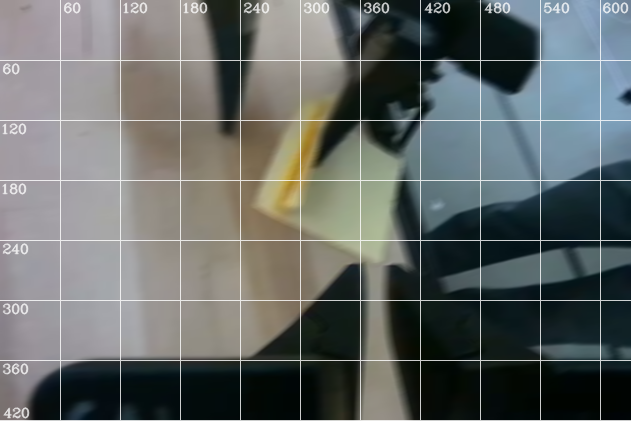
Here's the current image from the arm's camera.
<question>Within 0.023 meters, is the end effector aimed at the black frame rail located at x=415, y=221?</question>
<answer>no</answer>
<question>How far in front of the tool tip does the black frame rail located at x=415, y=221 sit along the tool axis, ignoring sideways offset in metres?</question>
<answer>0.129</answer>
